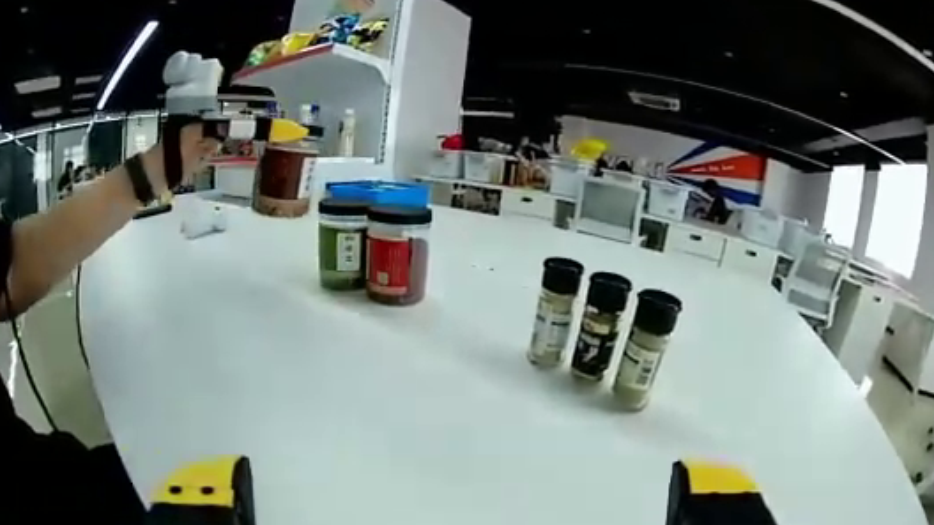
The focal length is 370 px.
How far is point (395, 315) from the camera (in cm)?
45.6
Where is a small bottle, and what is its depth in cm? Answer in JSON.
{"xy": [559, 271], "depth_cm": 34.1}
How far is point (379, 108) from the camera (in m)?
1.23
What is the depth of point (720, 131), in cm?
492.2
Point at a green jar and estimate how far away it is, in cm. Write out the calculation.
Location: (344, 221)
Endpoints: (343, 200), (343, 289)
Span in the image = 289 - 200 = 89 px
Real span ≈ 12.3 cm
Depth = focal length × real span / span in the image = 370 × 12.3 / 89 = 51.1 cm
